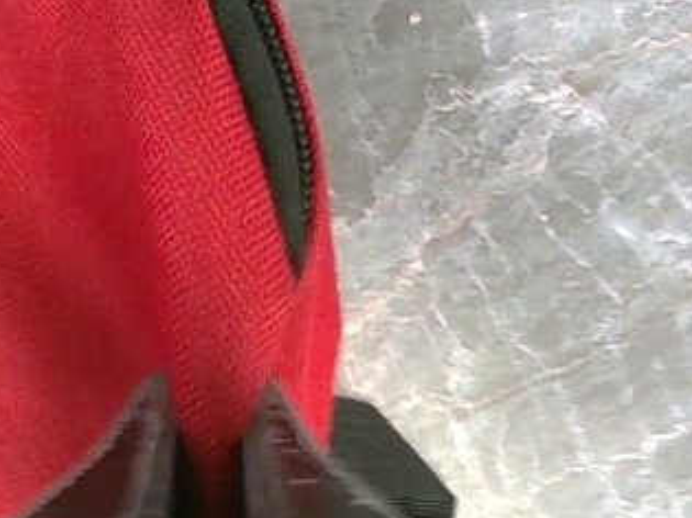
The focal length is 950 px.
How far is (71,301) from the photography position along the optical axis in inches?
6.48

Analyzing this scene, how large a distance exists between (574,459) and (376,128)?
111mm

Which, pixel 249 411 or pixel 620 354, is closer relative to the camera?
pixel 249 411

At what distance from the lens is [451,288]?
0.27 meters

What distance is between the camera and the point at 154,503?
94mm

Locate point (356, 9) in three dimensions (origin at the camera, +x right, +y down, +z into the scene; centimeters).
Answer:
(0.2, -6.9, 26.6)

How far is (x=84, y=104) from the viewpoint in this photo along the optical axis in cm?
14.8

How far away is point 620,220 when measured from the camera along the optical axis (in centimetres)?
28.7

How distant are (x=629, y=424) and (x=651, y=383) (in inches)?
0.55

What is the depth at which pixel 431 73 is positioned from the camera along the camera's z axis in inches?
10.71

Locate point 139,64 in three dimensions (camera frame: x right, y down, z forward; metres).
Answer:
(-0.030, -0.028, 0.134)

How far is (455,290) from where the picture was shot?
27.3 centimetres

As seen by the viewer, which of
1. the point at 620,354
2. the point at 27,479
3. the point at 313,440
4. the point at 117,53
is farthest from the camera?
the point at 620,354

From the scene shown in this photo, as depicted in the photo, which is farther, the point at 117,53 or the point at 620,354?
the point at 620,354

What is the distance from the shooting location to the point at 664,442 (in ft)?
0.95

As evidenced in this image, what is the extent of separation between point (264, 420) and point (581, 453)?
184 millimetres

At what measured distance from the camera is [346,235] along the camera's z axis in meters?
0.27

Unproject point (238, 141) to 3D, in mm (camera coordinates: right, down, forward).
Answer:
(-15, -16, 131)

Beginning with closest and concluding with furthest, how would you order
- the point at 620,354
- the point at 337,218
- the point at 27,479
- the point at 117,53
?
the point at 117,53 < the point at 27,479 < the point at 337,218 < the point at 620,354

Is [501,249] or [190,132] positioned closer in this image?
[190,132]

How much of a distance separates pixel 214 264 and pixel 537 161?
0.17 metres

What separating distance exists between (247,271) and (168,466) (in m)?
0.03

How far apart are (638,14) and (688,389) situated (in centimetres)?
11.1
